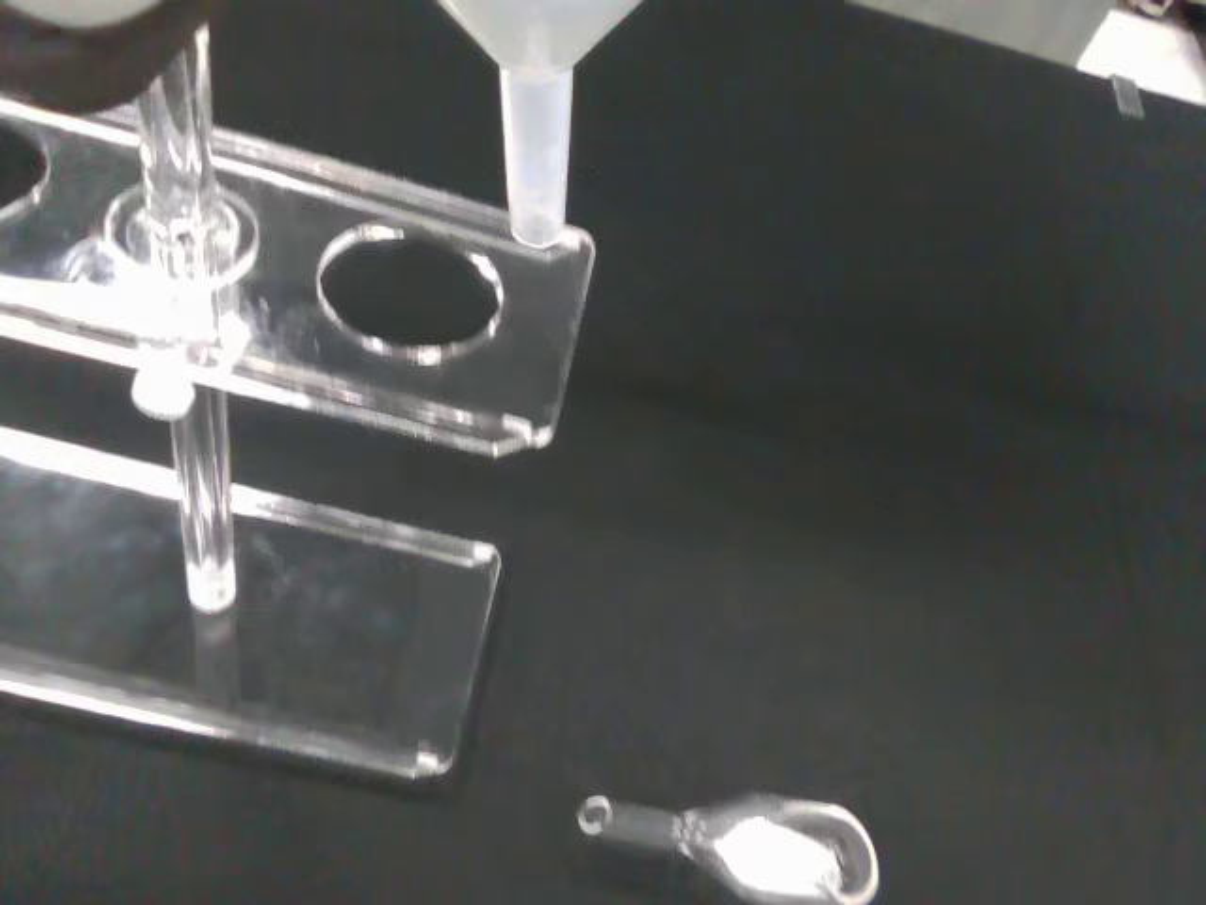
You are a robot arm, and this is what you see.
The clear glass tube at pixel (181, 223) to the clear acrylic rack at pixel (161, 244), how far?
0.7 cm
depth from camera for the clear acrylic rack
About 27.9 cm.
